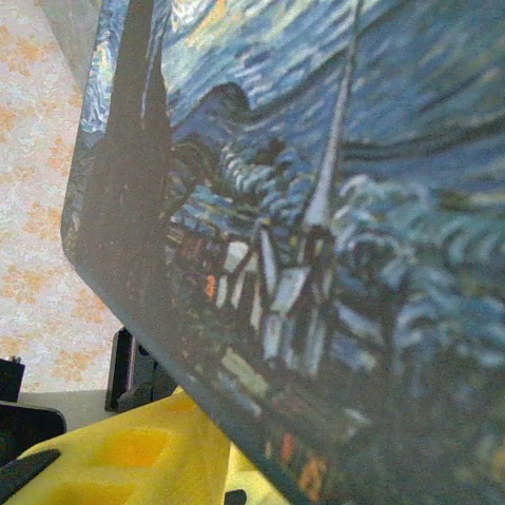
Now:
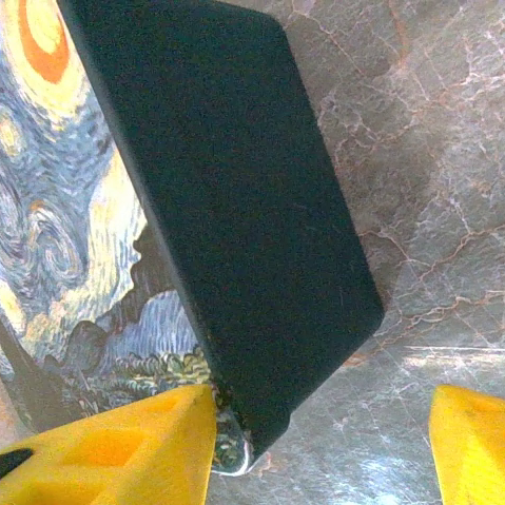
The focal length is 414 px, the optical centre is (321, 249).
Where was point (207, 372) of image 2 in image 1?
moved
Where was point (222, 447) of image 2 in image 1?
moved
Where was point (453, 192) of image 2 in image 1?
out of view
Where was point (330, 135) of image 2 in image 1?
out of view
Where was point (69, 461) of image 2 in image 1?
on the gripper
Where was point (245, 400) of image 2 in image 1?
moved
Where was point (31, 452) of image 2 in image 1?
on the gripper
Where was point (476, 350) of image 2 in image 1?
out of view
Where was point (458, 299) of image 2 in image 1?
out of view
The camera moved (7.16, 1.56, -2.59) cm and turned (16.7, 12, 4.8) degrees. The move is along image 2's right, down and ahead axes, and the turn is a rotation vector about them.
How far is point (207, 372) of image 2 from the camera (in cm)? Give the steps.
In image 1: it moved, so can't triangulate
Depth by eye ≈ 8.8 cm
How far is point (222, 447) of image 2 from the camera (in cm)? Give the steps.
In image 1: it moved, so can't triangulate
Depth by eye ≈ 9.2 cm
